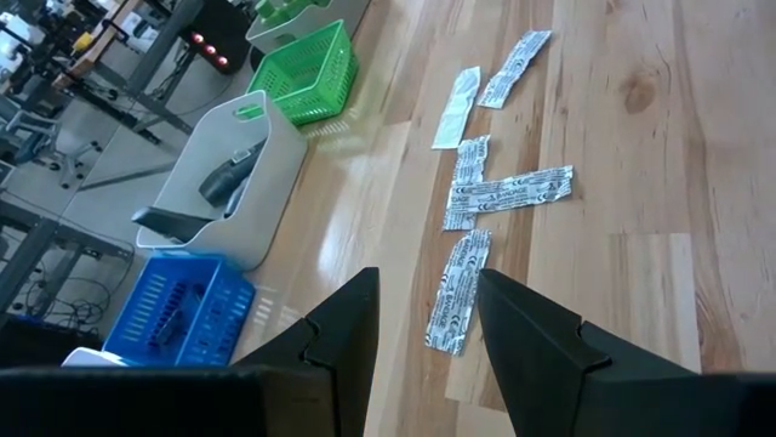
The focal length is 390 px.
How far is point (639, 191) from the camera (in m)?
0.24
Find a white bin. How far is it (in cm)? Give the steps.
Location: (235, 237)
Edges: (197, 252), (276, 107)
Span in the image = sqrt((276 - 197)**2 + (252 - 107)**2) = 165 px
Physical span ~ 17.9 cm
Depth = focal length * physical span / span in the image = 390 * 17.9 / 165 = 42.3 cm
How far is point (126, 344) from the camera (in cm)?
41.9
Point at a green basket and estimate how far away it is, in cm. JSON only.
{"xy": [306, 73], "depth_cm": 56.1}
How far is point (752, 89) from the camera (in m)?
0.23
